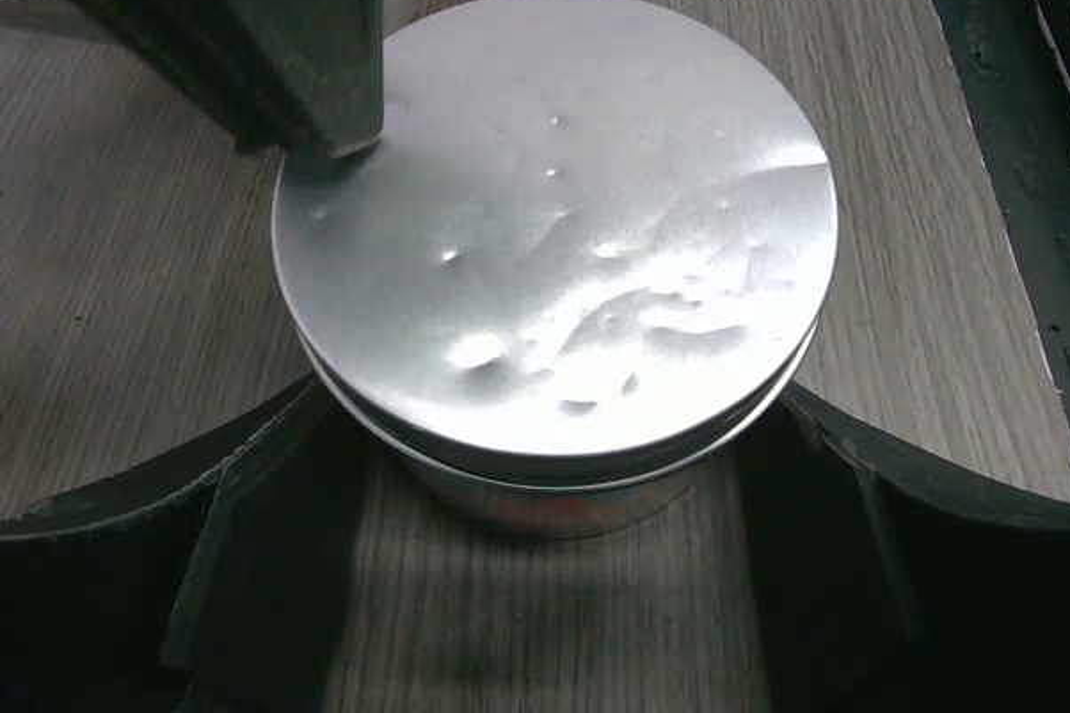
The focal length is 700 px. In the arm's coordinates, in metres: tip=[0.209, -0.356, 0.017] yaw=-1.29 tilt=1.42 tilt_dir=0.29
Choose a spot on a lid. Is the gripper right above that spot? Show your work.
Lid: at (555, 242)
Spot straight below the gripper: (554, 375)
Gap right in the picture ≈ 0.004 m
Gap up in the picture ≈ -0.006 m, ignoring height (the point only appears above the landing spot because of the viewpoint)
Picture right, in the arm's axes = (cos(yaw), sin(yaw)) = (cos(-1.29), sin(-1.29)) = (0.277, -0.961)
Picture up, in the arm's axes = (-sin(yaw), cos(yaw)) = (0.961, 0.277)
Move = gap right × picture right + gap up × picture up = 0.004 × (0.277, -0.961) + (-0.006) × (0.961, 0.277) = (-0.005, -0.006) m
Target = tip + move = (0.209, -0.356) + (-0.005, -0.006) = (0.204, -0.362) m
Length of the move = √((-0.005)² + (-0.006)²) = 0.008 m
Lined up (within 0.02 m)? 0.008 < 0.02, so yes
